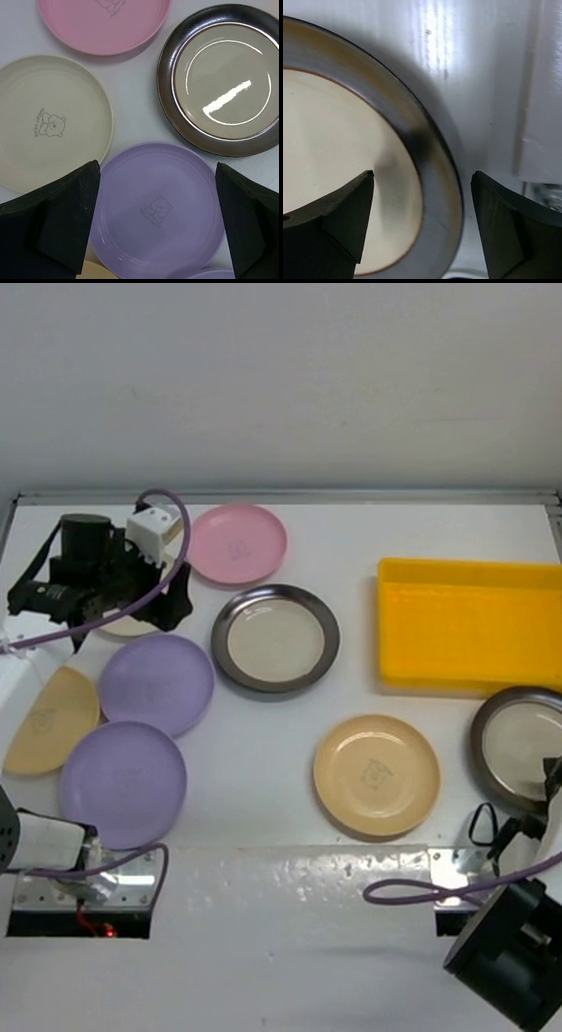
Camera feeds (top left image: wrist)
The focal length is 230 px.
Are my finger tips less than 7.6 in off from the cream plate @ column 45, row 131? no
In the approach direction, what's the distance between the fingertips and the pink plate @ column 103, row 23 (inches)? I'd say 11.0 in.
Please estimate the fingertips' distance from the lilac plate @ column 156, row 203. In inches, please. My estimate: 7.8 in.
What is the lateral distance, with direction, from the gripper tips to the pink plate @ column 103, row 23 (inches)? About 3.6 in left, I think.
